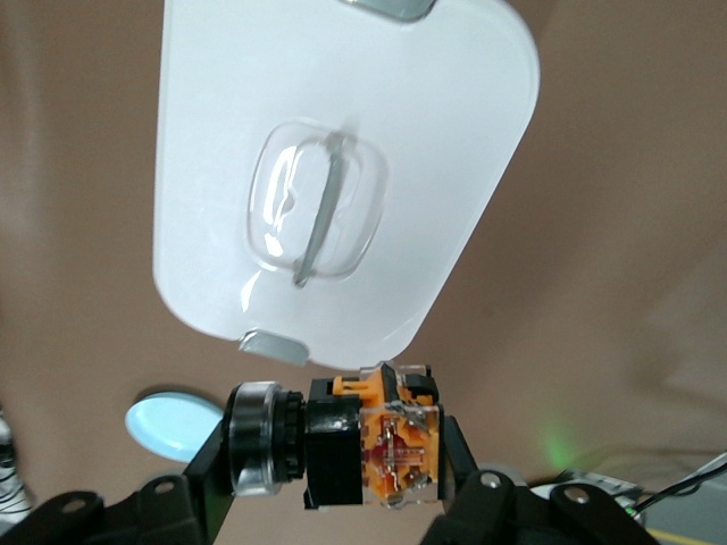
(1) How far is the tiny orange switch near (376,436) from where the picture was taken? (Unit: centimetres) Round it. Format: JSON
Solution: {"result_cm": 13}
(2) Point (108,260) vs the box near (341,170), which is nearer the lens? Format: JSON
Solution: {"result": "box near (341,170)"}
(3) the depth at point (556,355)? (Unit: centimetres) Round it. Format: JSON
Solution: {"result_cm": 62}
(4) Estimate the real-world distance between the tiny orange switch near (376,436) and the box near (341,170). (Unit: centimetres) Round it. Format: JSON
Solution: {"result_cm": 22}
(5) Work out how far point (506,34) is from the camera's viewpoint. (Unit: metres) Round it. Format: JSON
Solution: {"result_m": 0.26}
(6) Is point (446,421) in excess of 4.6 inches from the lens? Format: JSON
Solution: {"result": true}
